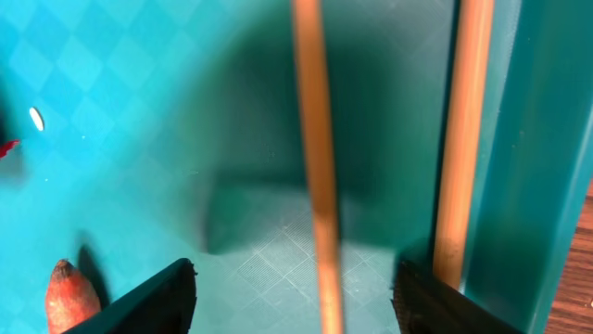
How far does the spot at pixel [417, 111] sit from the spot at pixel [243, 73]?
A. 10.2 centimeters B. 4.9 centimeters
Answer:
B. 4.9 centimeters
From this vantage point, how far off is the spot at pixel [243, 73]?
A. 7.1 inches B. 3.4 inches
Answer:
B. 3.4 inches
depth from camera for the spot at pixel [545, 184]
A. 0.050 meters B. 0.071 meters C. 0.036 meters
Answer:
B. 0.071 meters
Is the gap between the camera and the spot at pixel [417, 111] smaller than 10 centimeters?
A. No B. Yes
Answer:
B. Yes
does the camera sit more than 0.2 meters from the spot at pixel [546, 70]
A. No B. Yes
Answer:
A. No
